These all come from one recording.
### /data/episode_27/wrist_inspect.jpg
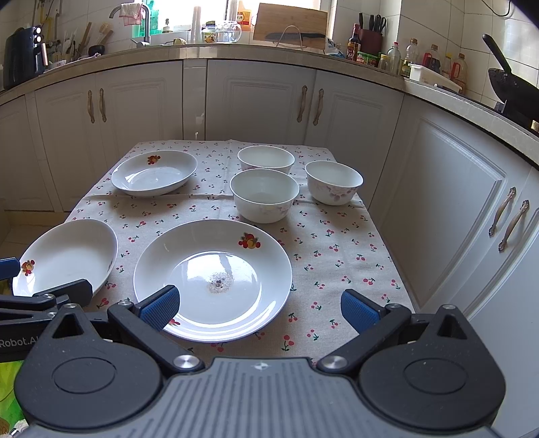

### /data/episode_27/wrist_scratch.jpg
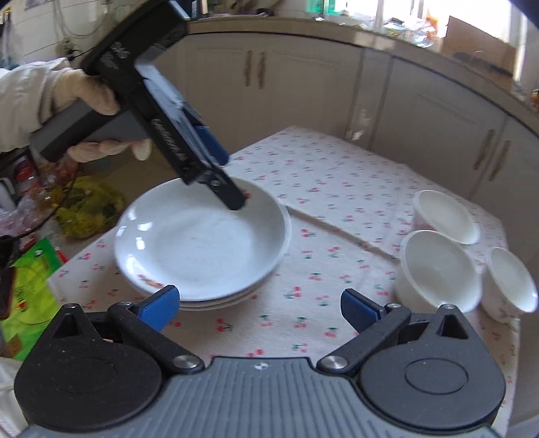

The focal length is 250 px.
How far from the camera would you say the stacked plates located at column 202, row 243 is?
In this image, the depth of the stacked plates located at column 202, row 243 is roughly 26.7 cm.

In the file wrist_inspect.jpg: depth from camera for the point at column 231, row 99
The range from the camera to the point at column 231, row 99 is 78.8 cm.

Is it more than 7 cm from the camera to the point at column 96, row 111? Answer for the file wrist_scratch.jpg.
Yes.

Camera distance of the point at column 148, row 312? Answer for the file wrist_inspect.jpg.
Along the camera's viewing axis, the point at column 148, row 312 is 9.6 cm out.

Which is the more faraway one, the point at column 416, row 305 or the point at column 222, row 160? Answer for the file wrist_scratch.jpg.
Checking the point at column 416, row 305 against the point at column 222, row 160, the farther from the camera turns out to be the point at column 222, row 160.

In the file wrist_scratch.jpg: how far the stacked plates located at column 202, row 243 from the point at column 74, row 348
The estimated distance from the point at column 74, row 348 to the stacked plates located at column 202, row 243 is 21.7 cm.

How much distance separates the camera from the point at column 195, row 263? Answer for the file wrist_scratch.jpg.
The z-distance from the camera to the point at column 195, row 263 is 24.7 cm.

